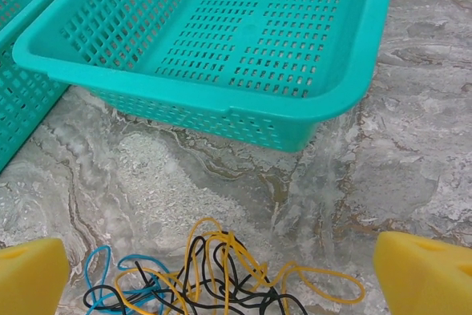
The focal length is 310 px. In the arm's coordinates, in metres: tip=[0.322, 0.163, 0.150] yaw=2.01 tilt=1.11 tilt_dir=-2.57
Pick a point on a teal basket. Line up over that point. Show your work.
Teal basket: pixel (241, 39)
Spot straight below the gripper: (272, 310)
Error right in the image ≈ -0.001 m
Error up in the image ≈ 0.259 m
Image right, in the arm's axes = (cos(yaw), sin(yaw)) = (cos(2.01), sin(2.01)) = (-0.425, 0.905)
Image up, in the arm's axes = (-sin(yaw), cos(yaw)) = (-0.905, -0.425)
Move = error right × image right + error up × image up = -0.001 × (-0.425, 0.905) + 0.259 × (-0.905, -0.425) = (-0.234, -0.111) m
Goal = tip + move = (0.322, 0.163) + (-0.234, -0.111) = (0.088, 0.052) m
Distance to move = √((-0.234)² + (-0.111)²) = 0.259 m
Lined up before the move (within 0.02 m)? 0.259 ≥ 0.02, so no
